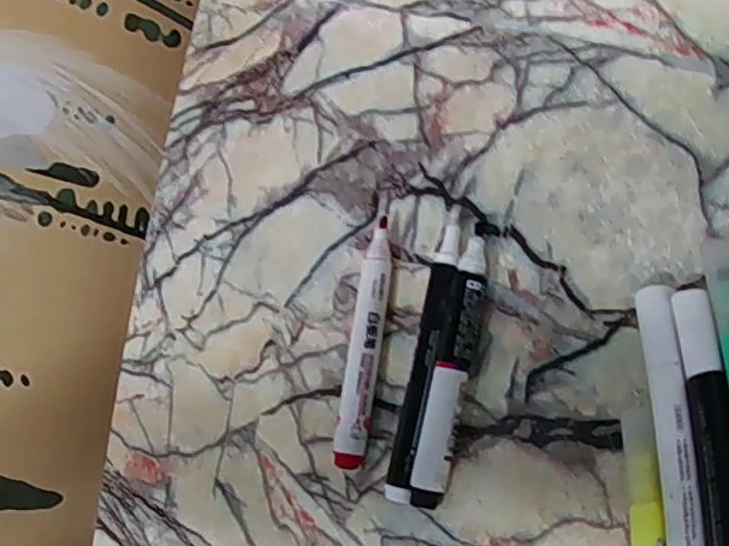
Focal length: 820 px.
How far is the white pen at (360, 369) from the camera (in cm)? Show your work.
Real span: about 13.2 cm
Edge pixels: (346, 469), (384, 215)
Span in the image = sqrt((384 - 346)^2 + (469 - 215)^2) = 257 px
Depth = focal length * real span / span in the image = 820 * 13.2 / 257 = 42.1 cm
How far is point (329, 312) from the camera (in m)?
0.455
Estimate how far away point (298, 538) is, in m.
0.443
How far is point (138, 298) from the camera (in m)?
0.660
